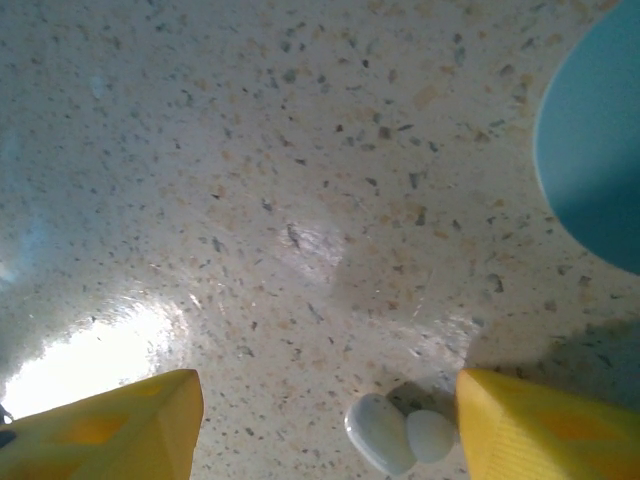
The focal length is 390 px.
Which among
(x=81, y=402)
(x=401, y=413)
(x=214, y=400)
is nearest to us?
(x=81, y=402)

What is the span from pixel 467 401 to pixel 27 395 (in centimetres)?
30.6

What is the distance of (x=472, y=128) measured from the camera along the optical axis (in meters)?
0.08

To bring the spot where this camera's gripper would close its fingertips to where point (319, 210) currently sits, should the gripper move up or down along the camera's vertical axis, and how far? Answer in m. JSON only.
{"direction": "up", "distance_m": 0.044}

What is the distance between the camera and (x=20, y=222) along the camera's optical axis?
0.653 ft

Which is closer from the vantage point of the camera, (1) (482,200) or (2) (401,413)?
(1) (482,200)

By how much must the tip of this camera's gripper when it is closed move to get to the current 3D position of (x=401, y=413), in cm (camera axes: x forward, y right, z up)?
(1.1, 2.0, -1.1)

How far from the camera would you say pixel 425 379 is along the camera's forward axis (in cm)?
10.2

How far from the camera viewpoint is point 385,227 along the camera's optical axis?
9.6 centimetres

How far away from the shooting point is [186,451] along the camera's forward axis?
85 mm

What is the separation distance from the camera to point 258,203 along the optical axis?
0.12 meters

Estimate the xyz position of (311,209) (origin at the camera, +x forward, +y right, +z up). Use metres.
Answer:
(0.106, -0.003, 0.009)

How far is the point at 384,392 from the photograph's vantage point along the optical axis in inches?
4.34

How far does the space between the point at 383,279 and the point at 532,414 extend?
0.144ft

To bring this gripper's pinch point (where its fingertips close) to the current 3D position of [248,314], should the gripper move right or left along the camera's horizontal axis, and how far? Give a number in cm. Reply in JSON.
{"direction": "left", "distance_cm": 2.6}

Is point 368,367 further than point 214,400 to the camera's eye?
No

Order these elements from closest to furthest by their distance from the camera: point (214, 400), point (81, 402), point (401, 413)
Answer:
1. point (81, 402)
2. point (401, 413)
3. point (214, 400)

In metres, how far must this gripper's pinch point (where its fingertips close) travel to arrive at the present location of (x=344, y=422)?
0.04

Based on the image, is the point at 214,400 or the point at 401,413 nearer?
the point at 401,413

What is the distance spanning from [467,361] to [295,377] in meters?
0.06

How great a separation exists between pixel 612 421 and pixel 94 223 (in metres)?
0.18

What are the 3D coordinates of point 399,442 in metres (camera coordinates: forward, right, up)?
(0.097, 0.020, -0.050)

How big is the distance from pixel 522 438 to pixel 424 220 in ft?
0.15

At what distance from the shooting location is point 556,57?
0.07m

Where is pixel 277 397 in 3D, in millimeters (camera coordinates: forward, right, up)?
(134, -15, -53)

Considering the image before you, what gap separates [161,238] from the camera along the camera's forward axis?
0.468 feet

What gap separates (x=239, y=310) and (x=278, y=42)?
82mm
